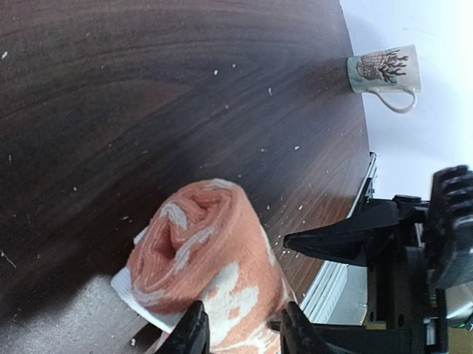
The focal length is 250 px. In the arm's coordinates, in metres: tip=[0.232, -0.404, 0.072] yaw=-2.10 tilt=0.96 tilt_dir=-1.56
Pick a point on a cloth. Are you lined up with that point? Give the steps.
Cloth: at (204, 250)
Spot straight below the gripper: (217, 301)
Offset right in the image ≈ -0.005 m
Offset up in the image ≈ 0.025 m
Image right, in the arm's axes = (cos(yaw), sin(yaw)) = (cos(-2.10), sin(-2.10)) = (-0.505, -0.863)
Image up, in the arm's axes = (-sin(yaw), cos(yaw)) = (0.863, -0.505)
Move = offset right × image right + offset up × image up = -0.005 × (-0.505, -0.863) + 0.025 × (0.863, -0.505) = (0.024, -0.008) m
Goal = tip + move = (0.232, -0.404) + (0.024, -0.008) = (0.256, -0.412) m
Length of the move = √(0.024² + (-0.008)²) = 0.025 m
Lined up (within 0.02 m)? 0.025 ≥ 0.02, so no
